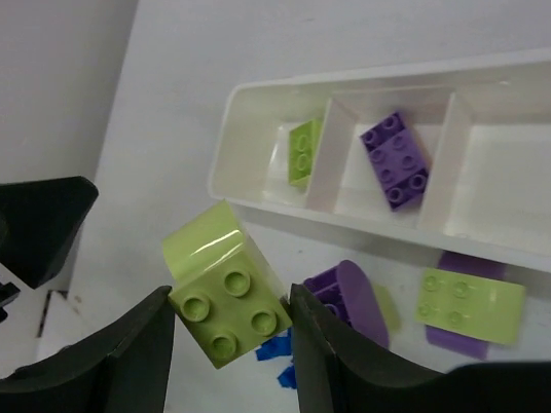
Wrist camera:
the yellow-green lego at column 477, row 307/the white container tray farther from lens: the white container tray
the green brick at column 303, row 138/the purple lego at column 395, row 155 farther from lens: the green brick
width (the purple lego at column 395, row 155): 3.1 centimeters
the yellow-green lego at column 477, row 307 breadth: 3.1 centimeters
